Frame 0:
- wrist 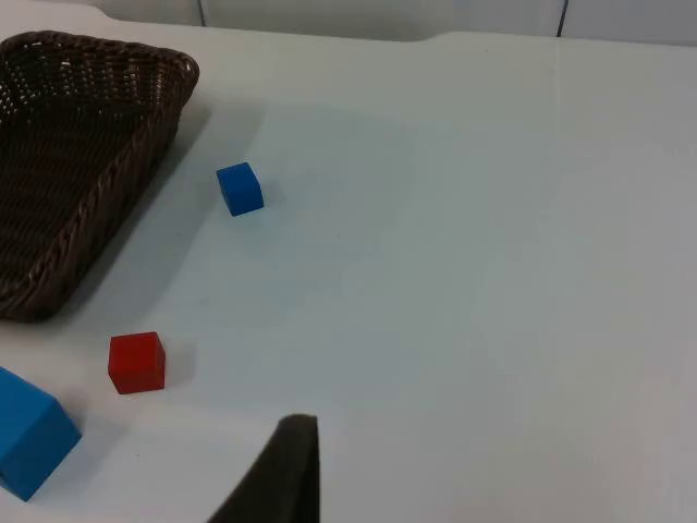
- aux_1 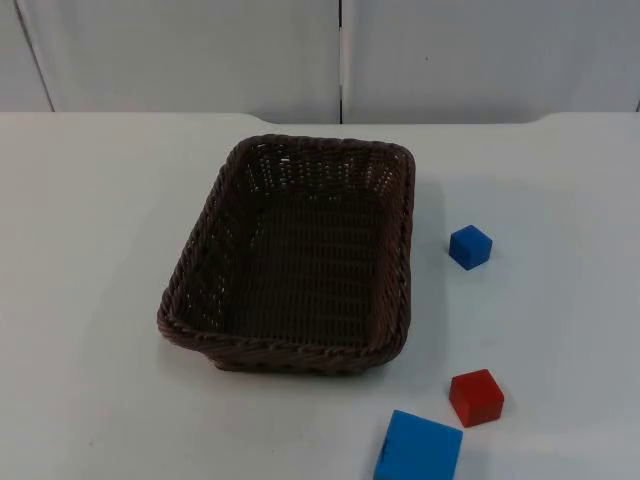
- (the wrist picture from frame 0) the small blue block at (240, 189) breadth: 3 centimetres
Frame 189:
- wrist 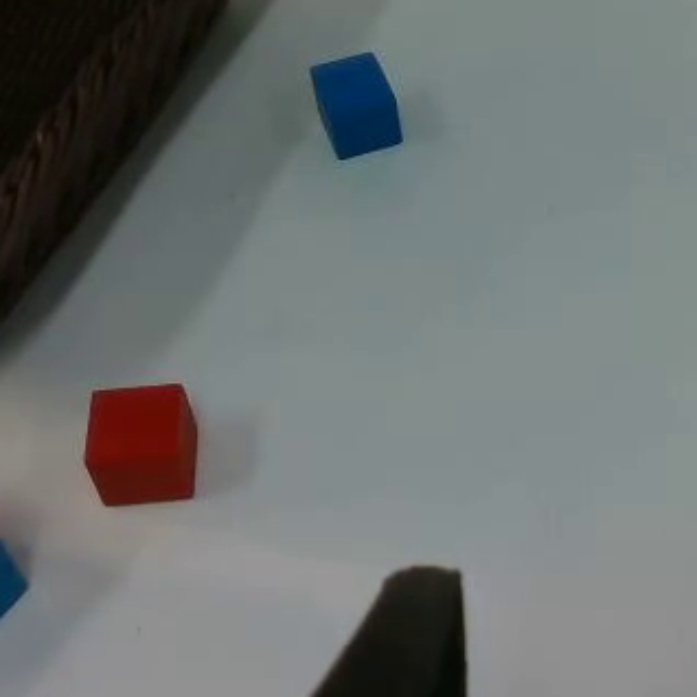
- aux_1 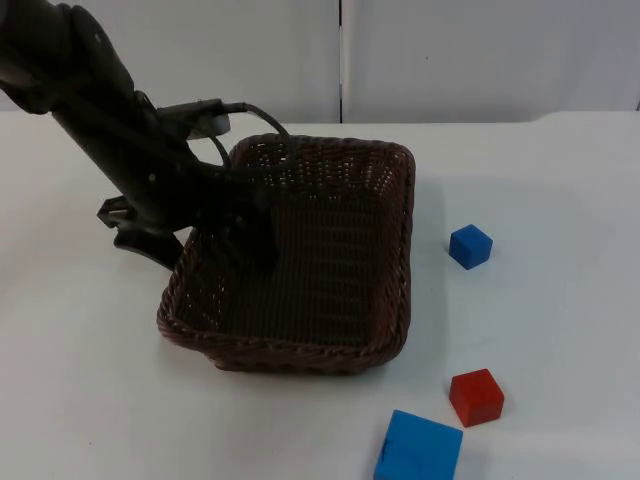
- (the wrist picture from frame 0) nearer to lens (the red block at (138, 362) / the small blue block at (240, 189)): The red block
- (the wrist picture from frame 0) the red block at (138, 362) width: 4 centimetres
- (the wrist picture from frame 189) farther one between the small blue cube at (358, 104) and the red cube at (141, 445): The small blue cube
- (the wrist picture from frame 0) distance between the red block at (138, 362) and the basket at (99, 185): 15 centimetres
